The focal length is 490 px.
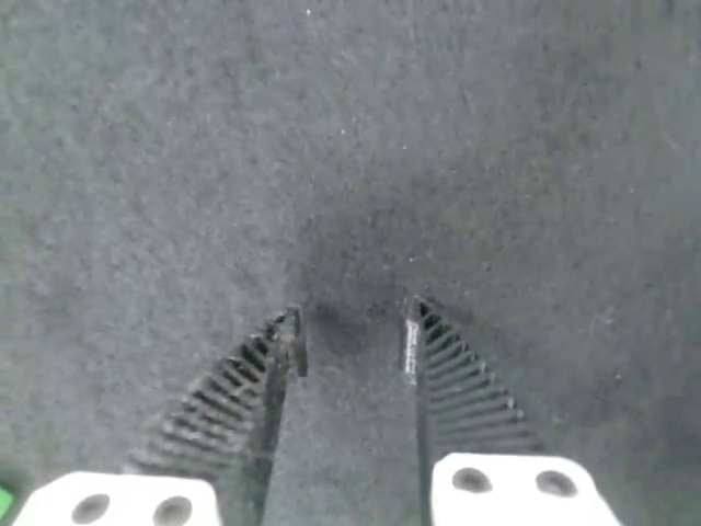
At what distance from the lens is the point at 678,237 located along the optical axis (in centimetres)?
12.8

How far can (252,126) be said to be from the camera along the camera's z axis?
11.9 cm

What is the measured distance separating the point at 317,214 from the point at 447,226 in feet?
0.109

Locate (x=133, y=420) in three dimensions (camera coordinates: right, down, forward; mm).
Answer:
(-61, 41, 130)

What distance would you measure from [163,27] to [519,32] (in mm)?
84

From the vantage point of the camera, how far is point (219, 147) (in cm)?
12.0

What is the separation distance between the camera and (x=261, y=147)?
12.0 centimetres

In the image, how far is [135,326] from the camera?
12.6cm

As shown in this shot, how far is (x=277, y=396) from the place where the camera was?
0.105 metres

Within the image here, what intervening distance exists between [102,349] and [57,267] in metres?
0.023

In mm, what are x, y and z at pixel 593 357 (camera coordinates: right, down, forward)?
(61, 25, 133)

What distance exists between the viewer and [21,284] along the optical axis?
0.123 m

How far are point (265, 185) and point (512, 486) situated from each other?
8.5 centimetres

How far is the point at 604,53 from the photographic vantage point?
0.393 ft

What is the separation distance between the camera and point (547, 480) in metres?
0.076

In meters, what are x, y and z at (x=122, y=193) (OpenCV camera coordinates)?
(-0.059, -0.017, 0.121)

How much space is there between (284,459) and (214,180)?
7.6cm

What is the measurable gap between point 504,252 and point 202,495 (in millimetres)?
89
